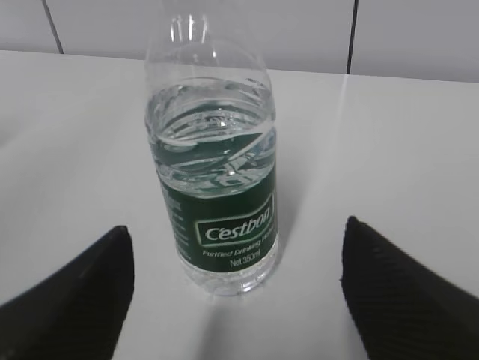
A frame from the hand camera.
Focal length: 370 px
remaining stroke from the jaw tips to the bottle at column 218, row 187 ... 4.4 centimetres.
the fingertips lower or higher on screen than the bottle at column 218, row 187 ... Lower.
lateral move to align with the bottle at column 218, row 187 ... Left 0.8 centimetres.
